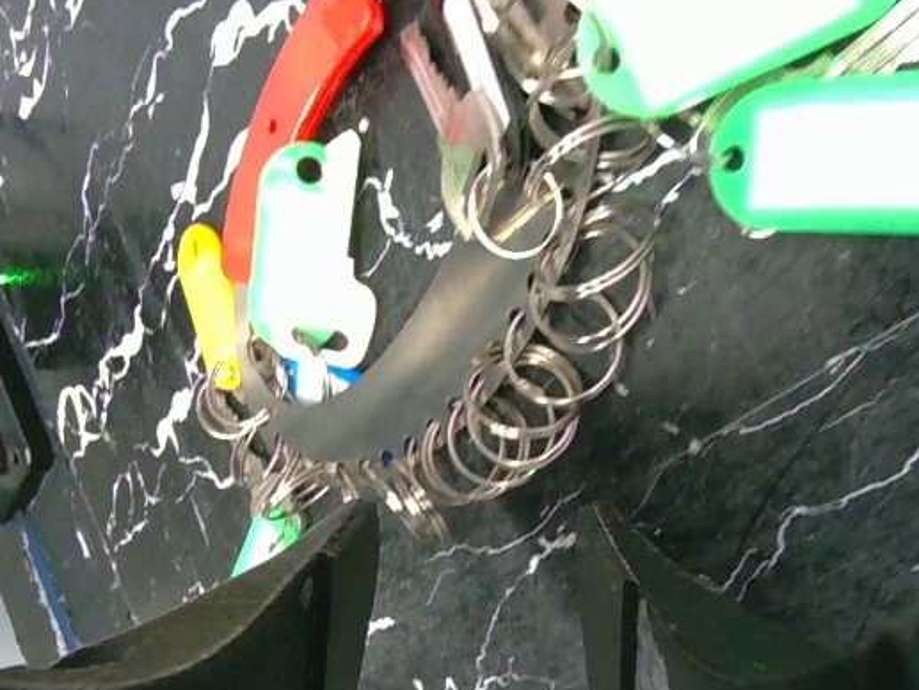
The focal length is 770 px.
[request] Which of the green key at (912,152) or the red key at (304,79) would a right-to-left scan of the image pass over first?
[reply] The green key
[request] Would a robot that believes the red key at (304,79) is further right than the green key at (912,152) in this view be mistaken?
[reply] Yes
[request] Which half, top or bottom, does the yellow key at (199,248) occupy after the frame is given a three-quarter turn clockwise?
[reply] Bottom
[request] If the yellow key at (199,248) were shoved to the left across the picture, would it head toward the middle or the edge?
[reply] The edge
